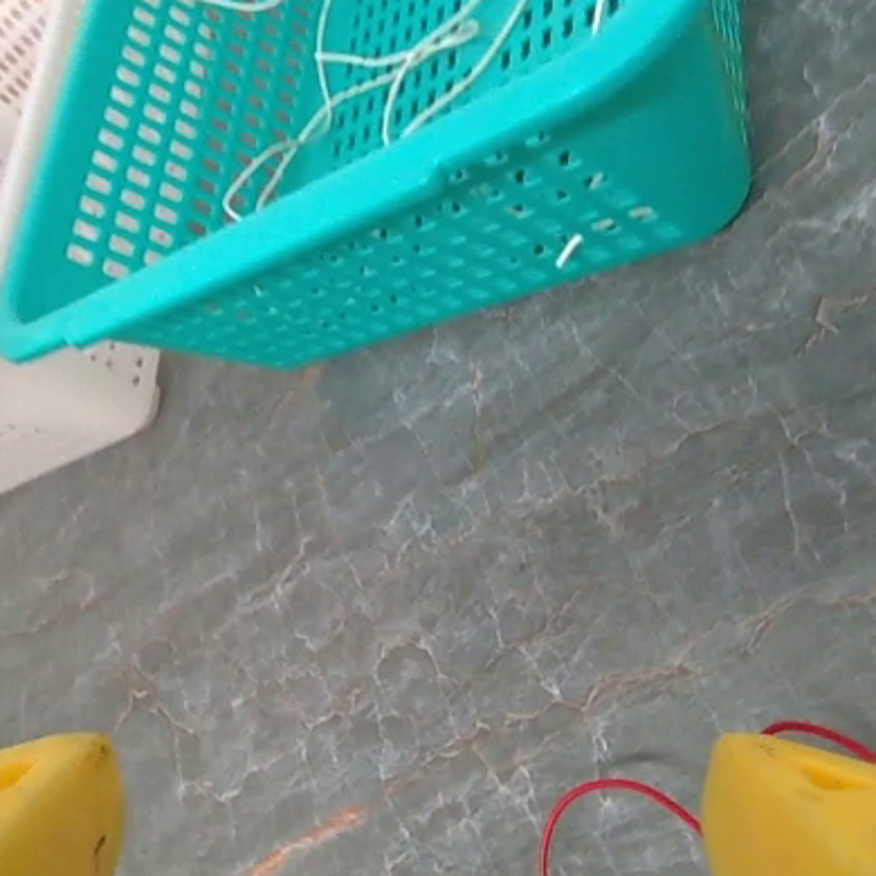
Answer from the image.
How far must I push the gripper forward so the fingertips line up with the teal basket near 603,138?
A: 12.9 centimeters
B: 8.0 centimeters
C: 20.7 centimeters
A

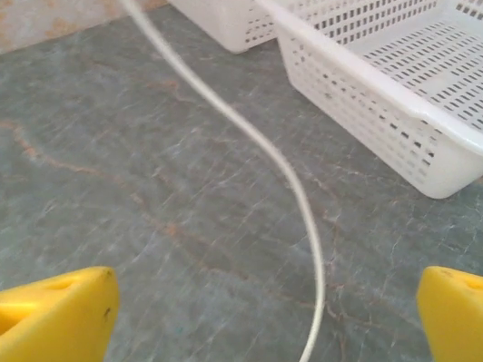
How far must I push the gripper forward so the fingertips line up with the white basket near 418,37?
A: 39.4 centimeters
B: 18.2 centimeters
A

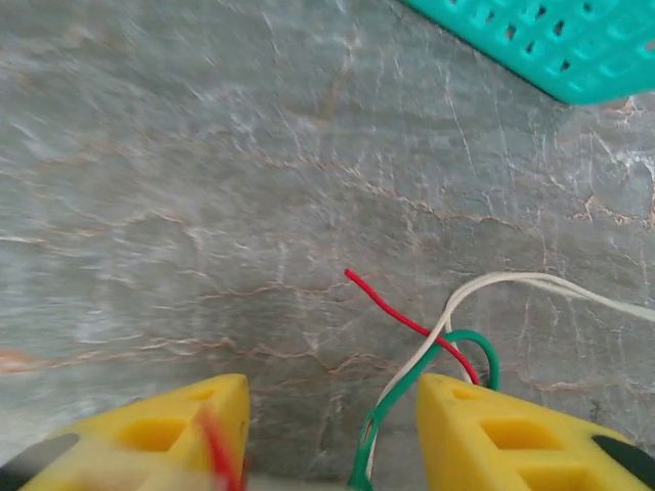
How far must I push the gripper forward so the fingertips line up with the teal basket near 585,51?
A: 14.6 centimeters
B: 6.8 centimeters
B

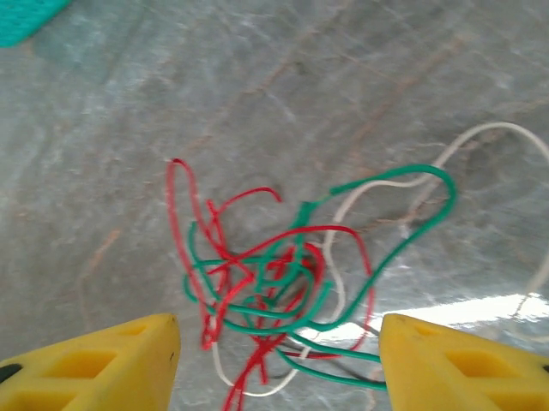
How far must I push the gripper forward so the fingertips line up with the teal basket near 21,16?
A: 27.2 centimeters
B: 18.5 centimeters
B

